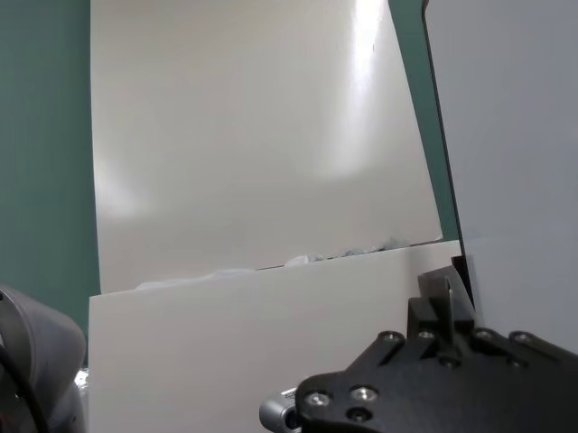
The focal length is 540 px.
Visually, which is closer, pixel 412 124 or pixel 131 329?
pixel 131 329

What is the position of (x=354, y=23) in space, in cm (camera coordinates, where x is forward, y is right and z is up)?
(143.5, 15.1, 52.2)

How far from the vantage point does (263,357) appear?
1098 mm

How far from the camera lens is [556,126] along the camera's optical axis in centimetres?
49.2

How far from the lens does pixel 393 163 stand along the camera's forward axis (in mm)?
1317

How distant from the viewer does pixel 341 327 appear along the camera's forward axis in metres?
1.077

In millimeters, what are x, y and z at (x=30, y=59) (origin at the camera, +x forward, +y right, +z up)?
(1543, -745, 459)

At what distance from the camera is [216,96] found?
1.442 metres

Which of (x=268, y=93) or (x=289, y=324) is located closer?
(x=289, y=324)

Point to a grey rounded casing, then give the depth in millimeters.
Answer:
[35, 362], 431 millimeters

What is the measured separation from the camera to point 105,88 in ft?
4.914

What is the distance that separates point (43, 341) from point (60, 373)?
0.052m

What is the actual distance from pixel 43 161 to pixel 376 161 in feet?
2.864

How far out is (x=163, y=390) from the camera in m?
1.118

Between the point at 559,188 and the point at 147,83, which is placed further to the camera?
the point at 147,83

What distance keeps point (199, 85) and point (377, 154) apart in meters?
0.513

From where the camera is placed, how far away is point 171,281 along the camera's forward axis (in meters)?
1.305

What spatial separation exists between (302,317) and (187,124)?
0.634 m
